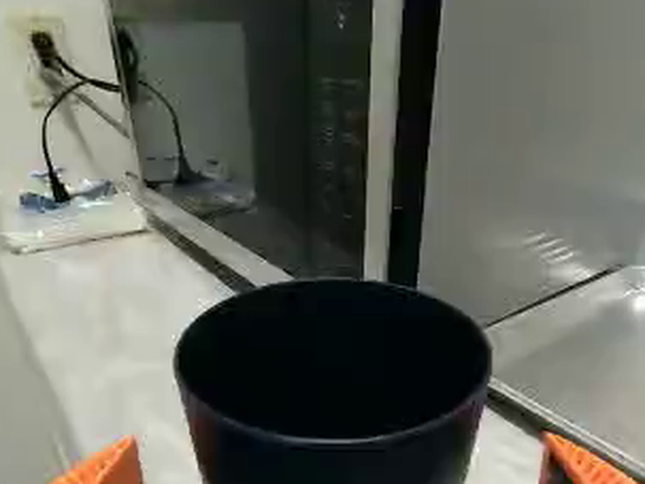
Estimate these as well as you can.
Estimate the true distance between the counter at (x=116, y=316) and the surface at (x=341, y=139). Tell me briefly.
31.2 cm

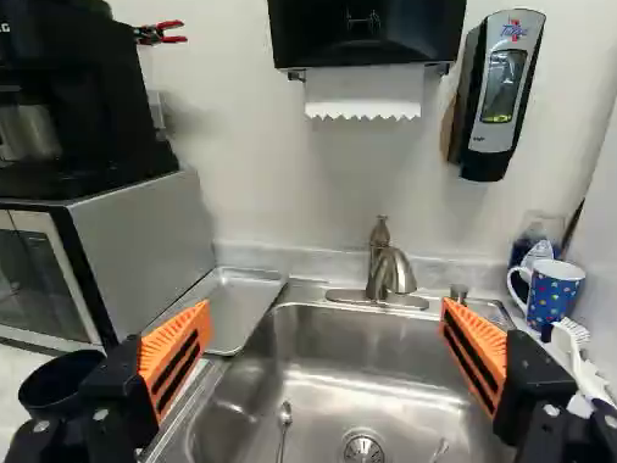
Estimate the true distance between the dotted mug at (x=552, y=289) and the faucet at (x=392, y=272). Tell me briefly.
35.5 cm

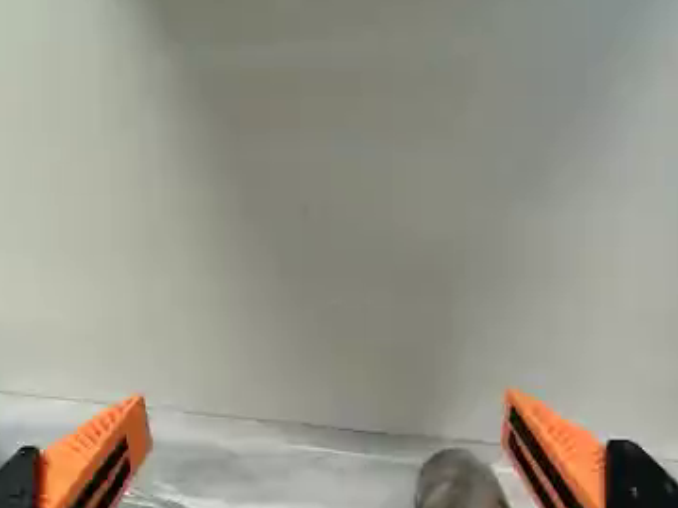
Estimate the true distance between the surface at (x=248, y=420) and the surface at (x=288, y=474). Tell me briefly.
6.2 cm

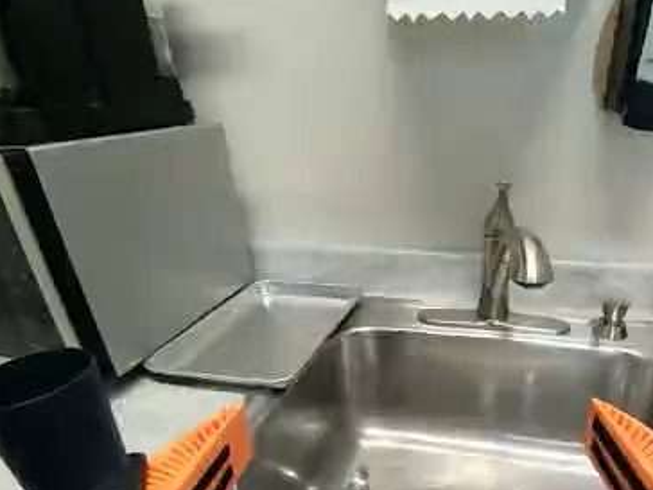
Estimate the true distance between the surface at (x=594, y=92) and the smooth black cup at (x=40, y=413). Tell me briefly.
77.7 cm

